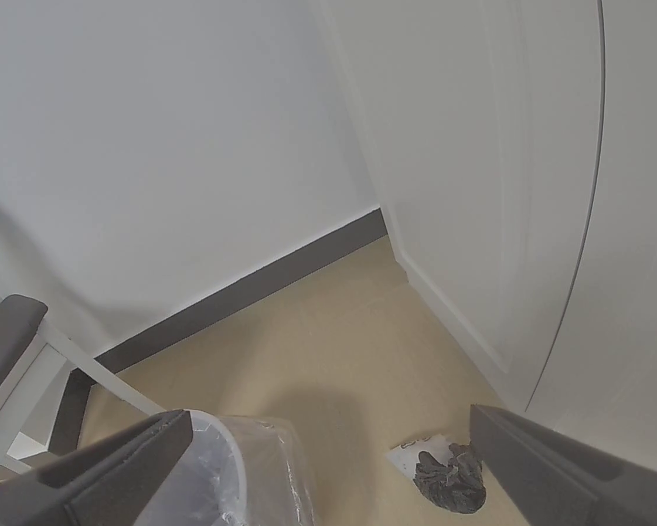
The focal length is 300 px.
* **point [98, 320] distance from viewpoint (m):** 0.703
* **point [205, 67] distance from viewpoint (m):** 0.492
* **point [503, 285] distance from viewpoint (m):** 0.285
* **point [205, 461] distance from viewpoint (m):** 0.350
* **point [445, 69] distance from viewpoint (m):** 0.193
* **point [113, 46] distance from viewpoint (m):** 0.412
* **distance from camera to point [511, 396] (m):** 0.387
